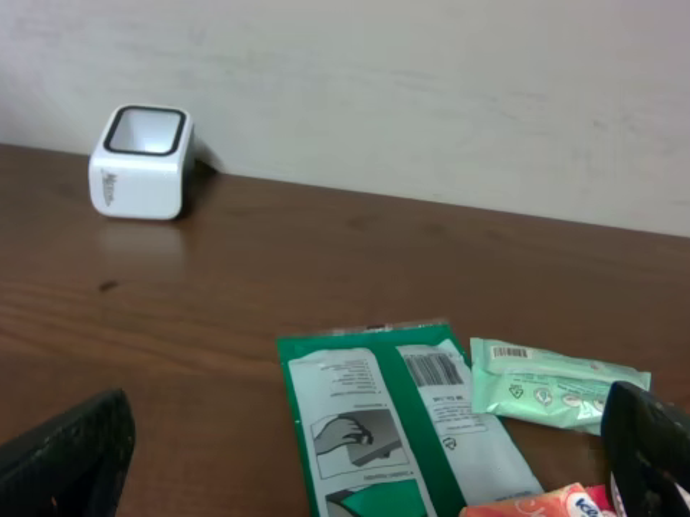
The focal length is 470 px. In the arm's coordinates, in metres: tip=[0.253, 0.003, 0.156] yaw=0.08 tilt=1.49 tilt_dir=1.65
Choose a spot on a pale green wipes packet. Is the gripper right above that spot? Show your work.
Pale green wipes packet: at (541, 387)
Where the gripper would land: below the picture
Gap right in the picture ≈ 0.136 m
Gap up in the picture ≈ 0.167 m
Picture right, in the arm's axes = (cos(yaw), sin(yaw)) = (cos(0.08), sin(0.08)) = (0.997, 0.080)
Picture up, in the arm's axes = (-sin(yaw), cos(yaw)) = (-0.080, 0.997)
Move = gap right × picture right + gap up × picture up = 0.136 × (0.997, 0.080) + 0.167 × (-0.080, 0.997) = (0.122, 0.177) m
New position = tip + move = (0.253, 0.003) + (0.122, 0.177) = (0.375, 0.180) m
Distance to move = √(0.122² + 0.177²) = 0.215 m
Lined up (within 0.02 m)? 0.215 ≥ 0.02, so no
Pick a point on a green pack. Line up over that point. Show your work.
Green pack: at (407, 457)
Where the gripper would land: below the picture
Gap right in the picture ≈ 0.042 m
Gap up in the picture ≈ 0.110 m
Picture right, in the arm's axes = (cos(yaw), sin(yaw)) = (cos(0.08), sin(0.08)) = (0.997, 0.080)
Picture up, in the arm's axes = (-sin(yaw), cos(yaw)) = (-0.080, 0.997)
Move = gap right × picture right + gap up × picture up = 0.042 × (0.997, 0.080) + 0.110 × (-0.080, 0.997) = (0.033, 0.113) m
New position = tip + move = (0.253, 0.003) + (0.033, 0.113) = (0.286, 0.116) m
Distance to move = √(0.033² + 0.113²) = 0.118 m
Lined up before the move (within 0.02 m)? 0.118 ≥ 0.02, so no
